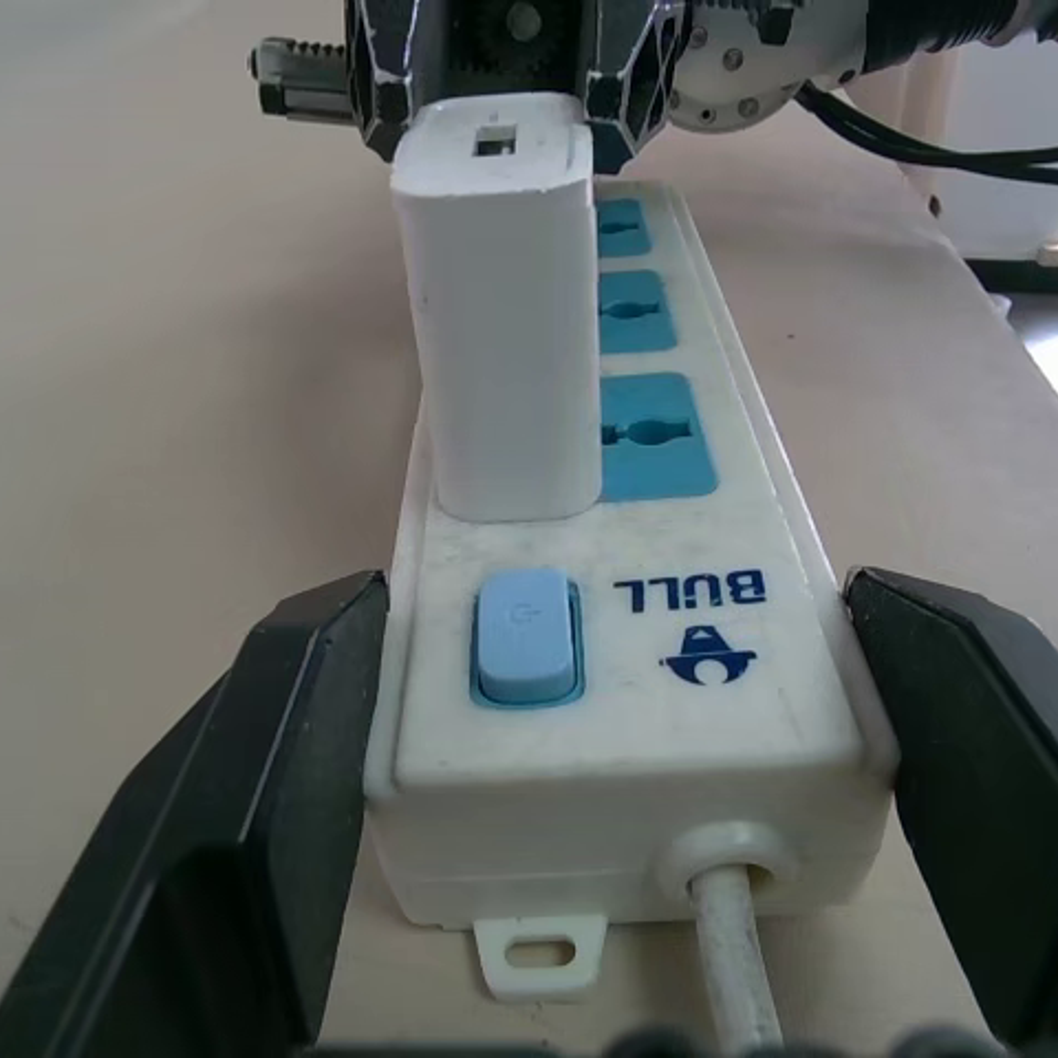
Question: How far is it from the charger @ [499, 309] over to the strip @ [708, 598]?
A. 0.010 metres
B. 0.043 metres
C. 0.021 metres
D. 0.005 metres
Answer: B.

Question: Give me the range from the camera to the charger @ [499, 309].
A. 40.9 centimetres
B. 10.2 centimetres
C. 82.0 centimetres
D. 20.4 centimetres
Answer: B.

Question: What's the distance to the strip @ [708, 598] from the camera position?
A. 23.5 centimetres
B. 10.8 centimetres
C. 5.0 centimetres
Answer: B.

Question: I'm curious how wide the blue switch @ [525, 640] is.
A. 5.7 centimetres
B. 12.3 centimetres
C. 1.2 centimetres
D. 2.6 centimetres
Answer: C.

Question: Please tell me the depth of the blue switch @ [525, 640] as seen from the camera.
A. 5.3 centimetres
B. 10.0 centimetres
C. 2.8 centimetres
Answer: B.

